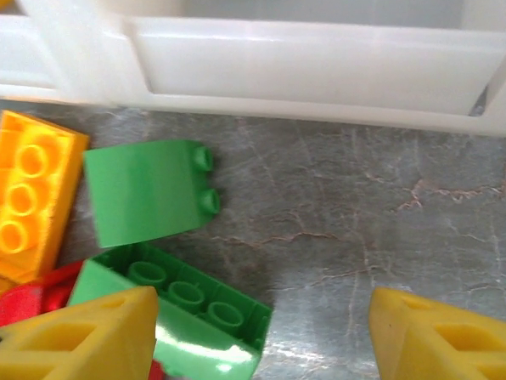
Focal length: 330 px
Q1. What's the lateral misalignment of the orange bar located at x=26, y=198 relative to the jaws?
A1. About 95 millimeters left.

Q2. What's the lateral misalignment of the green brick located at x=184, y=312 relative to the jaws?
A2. About 25 millimeters left.

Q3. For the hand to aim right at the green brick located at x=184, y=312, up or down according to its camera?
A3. Go down to aim at the green brick located at x=184, y=312.

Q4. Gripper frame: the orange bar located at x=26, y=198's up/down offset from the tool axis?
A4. Should be 8 millimeters up.

